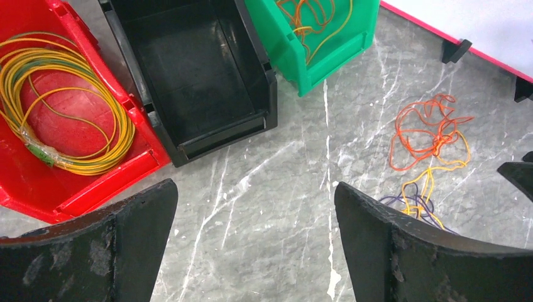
Is the gap between the gripper fingertips and the black bin at (193, 50) at most 0.1 meters, measured in a straight line? Write 1 for yes and 0 for no. -> 0
On which side of the whiteboard at (491, 22) do the gripper's jaws appear in the photo, left or right? -> left
